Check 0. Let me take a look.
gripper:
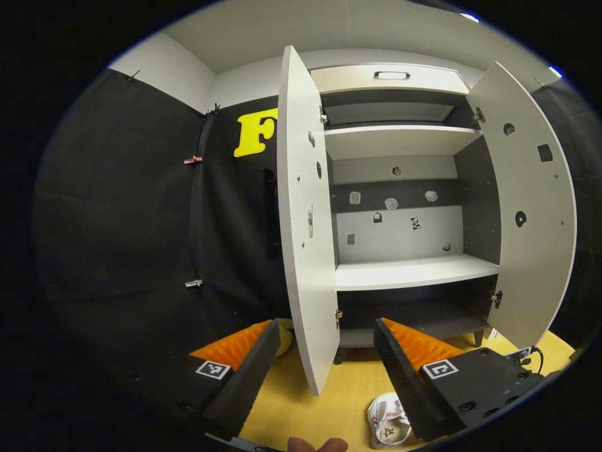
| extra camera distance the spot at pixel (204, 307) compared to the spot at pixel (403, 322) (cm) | 40.4 |
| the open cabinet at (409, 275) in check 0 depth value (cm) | 46.1 |
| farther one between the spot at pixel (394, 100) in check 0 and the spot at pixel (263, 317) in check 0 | spot at pixel (263, 317) in check 0 |
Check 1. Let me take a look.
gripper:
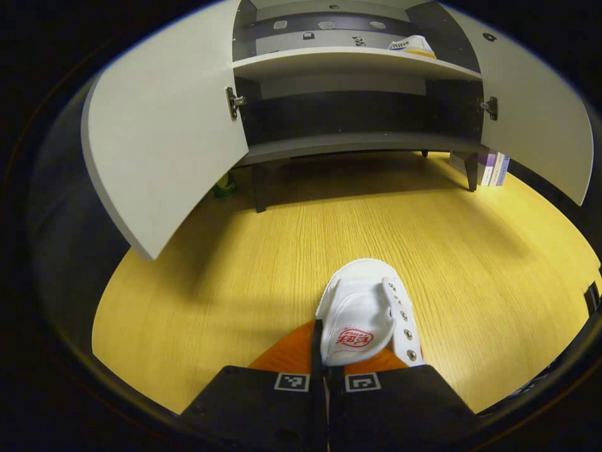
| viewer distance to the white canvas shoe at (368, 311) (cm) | 13.1 |
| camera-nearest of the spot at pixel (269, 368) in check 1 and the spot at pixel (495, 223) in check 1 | spot at pixel (269, 368) in check 1 |
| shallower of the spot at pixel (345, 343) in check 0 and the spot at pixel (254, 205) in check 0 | spot at pixel (345, 343) in check 0 |
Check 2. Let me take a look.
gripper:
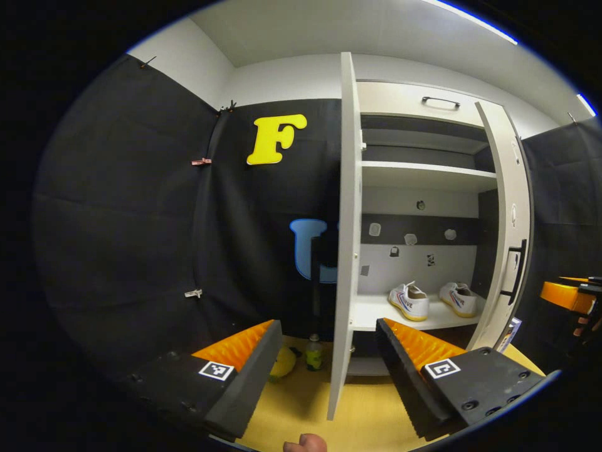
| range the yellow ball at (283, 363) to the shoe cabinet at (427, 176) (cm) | 82.5 |
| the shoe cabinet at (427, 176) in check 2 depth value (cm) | 44.9 |
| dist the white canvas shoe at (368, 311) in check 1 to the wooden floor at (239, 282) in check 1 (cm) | 18.4 |
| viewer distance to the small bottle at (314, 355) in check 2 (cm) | 57.4 |
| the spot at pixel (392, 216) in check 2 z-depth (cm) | 64.8 |
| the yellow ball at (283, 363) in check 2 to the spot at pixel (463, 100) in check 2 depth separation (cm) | 22.6 |
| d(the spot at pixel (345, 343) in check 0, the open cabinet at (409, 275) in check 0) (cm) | 27.1 |
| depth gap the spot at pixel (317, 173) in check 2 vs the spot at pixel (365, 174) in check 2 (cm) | 35.0 |
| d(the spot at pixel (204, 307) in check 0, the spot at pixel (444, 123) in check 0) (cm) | 147.8 |
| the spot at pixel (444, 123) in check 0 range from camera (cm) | 54.7 |
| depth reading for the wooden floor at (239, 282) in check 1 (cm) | 25.6 |
